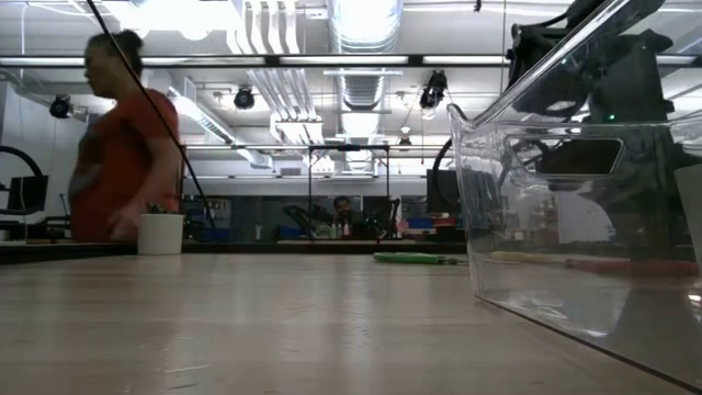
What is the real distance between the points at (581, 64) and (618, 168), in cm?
10.6
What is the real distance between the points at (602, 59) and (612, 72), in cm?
2.4
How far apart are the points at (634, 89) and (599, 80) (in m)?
0.03
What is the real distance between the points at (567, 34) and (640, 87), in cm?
7.9
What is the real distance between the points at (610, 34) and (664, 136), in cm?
12.0
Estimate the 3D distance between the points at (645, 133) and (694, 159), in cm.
7.8
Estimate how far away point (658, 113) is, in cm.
31.5
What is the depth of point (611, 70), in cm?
33.1
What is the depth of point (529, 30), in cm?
33.3
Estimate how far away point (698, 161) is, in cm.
33.9
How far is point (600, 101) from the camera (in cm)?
33.9
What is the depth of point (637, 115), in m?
0.32
